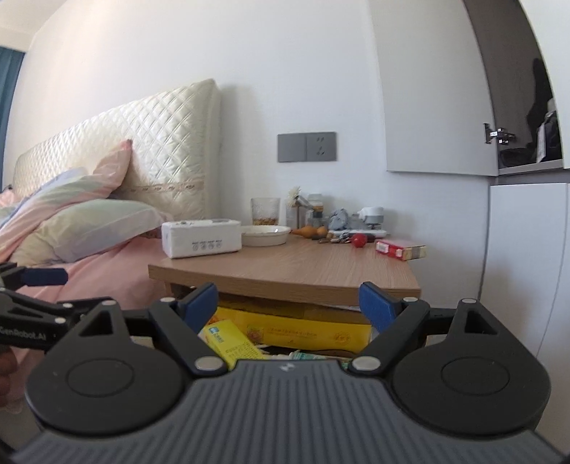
<question>What's the camera depth reading for the spot at (x=304, y=116)?</question>
<answer>About 73.8 centimetres.</answer>
<question>What distance is the spot at (x=410, y=366) from the camera at?</question>
<answer>5.3 centimetres, roughly.</answer>
<question>Along the viewing direction, how far away is the spot at (x=376, y=237)?</question>
<answer>Roughly 62.0 centimetres from the viewpoint.</answer>
<question>What depth would a depth sensor at the camera report for the spot at (x=471, y=198)?</question>
<answer>About 63.5 centimetres from the camera.</answer>
<question>How much extra distance from the camera does the spot at (x=231, y=180) have compared with the spot at (x=418, y=97)?</question>
<answer>Just about 20.8 centimetres.</answer>
<question>depth from camera for the spot at (x=367, y=303)</question>
<answer>That's 12.1 centimetres.</answer>
<question>If you stretched a string from the spot at (x=376, y=237) straight to the spot at (x=231, y=180), how long would it be?</question>
<answer>Looks like 47.4 centimetres.</answer>
